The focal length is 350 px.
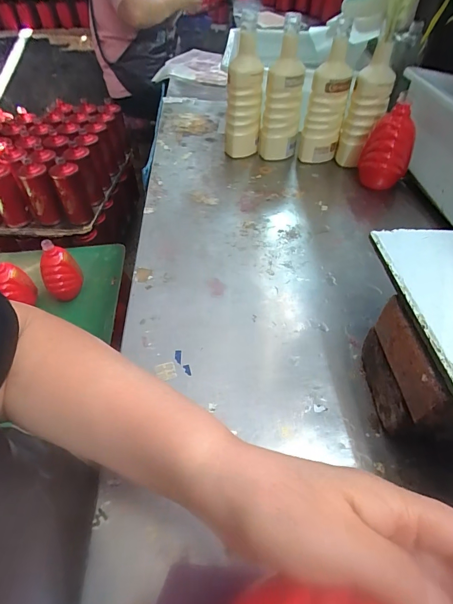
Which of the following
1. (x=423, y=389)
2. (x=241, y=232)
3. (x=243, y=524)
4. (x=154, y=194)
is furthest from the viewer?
(x=154, y=194)

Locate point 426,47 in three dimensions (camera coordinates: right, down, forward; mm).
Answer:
(431, -548, 751)

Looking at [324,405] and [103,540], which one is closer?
[103,540]

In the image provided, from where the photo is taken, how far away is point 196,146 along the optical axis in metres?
0.847

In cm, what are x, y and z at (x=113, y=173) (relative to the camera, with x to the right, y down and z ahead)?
(-44.2, -50.0, 135.4)

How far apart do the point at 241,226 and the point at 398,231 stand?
28.2 cm

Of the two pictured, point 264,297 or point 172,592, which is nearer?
point 172,592

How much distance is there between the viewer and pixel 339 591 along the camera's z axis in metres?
0.166

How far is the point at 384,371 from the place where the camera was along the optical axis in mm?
367

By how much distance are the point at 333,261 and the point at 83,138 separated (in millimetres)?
1016

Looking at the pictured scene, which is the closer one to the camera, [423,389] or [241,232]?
[423,389]

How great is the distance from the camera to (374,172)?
2.242 feet

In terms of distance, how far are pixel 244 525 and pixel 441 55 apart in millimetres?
1036

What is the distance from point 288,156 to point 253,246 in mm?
341

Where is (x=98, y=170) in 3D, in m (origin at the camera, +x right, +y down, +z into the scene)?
(-0.464, -0.476, 1.260)

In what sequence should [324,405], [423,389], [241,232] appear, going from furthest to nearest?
[241,232], [324,405], [423,389]

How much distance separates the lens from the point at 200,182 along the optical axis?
0.736 m

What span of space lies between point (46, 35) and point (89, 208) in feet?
2.929

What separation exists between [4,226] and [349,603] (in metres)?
1.303

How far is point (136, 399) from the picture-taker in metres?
0.231

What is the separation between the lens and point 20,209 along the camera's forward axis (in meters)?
1.113

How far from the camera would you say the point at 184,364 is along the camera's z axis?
0.420 m

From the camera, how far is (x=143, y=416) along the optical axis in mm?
223
